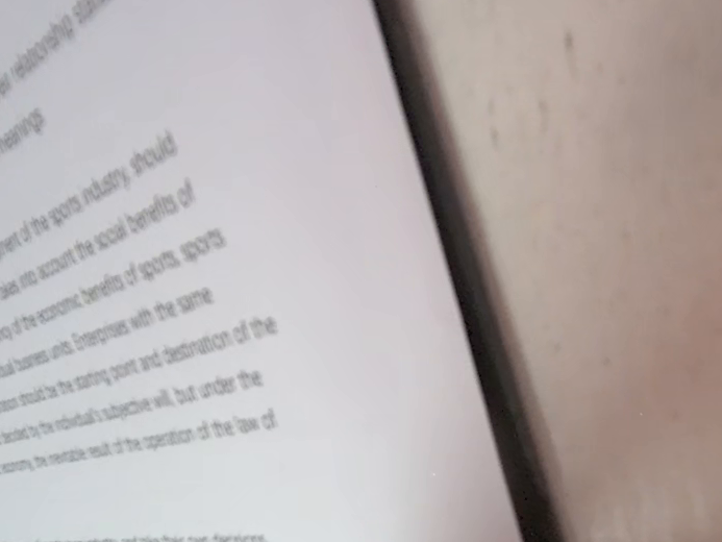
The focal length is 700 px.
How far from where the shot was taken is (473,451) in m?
0.087

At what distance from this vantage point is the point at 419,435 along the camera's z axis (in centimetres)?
9.2

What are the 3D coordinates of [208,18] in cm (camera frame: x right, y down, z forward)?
(-1.7, -2.8, 9.7)

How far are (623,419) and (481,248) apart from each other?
0.025m

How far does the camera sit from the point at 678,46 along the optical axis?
0.063 meters

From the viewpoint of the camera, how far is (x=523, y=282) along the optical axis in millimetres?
79

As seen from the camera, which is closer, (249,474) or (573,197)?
(573,197)

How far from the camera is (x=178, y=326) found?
116 mm

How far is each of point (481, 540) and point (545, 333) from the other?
0.030 meters

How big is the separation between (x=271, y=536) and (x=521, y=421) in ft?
0.179

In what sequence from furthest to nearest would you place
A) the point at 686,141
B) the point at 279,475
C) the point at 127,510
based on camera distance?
the point at 127,510
the point at 279,475
the point at 686,141

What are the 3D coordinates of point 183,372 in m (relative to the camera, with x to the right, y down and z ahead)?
(-0.027, 0.016, 0.119)

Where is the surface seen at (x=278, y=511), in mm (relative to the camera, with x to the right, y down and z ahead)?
(-13, 37, 114)

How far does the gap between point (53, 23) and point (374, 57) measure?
0.057m

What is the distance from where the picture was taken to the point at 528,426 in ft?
0.270

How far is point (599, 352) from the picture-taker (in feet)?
0.244

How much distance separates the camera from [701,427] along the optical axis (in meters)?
0.068

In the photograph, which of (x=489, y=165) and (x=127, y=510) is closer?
(x=489, y=165)

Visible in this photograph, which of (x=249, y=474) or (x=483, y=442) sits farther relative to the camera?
(x=249, y=474)

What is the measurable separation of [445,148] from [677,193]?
1.05 inches

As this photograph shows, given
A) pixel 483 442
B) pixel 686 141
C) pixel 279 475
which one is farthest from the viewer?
pixel 279 475

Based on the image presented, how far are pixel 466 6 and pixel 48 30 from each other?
0.069m

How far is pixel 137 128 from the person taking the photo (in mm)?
111
